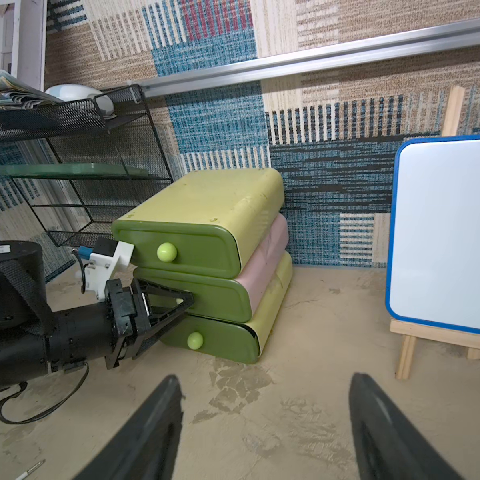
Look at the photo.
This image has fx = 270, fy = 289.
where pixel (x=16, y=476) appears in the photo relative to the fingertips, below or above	Below
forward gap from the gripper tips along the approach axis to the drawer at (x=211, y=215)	26 centimeters
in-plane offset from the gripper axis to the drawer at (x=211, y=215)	Left by 7 centimeters; down by 4 centimeters
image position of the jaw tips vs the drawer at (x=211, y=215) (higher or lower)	Lower
